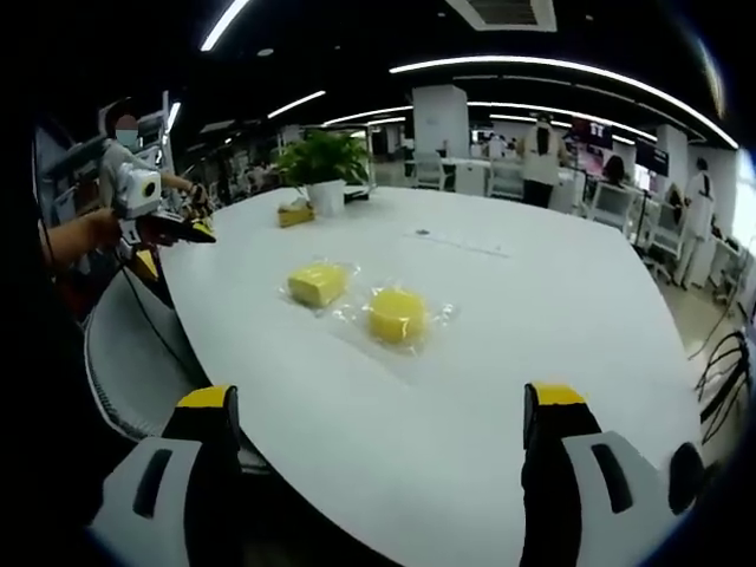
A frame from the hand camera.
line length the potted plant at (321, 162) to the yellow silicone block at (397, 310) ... 0.68 m.
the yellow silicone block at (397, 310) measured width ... 0.07 m.
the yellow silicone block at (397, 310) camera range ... 0.32 m.
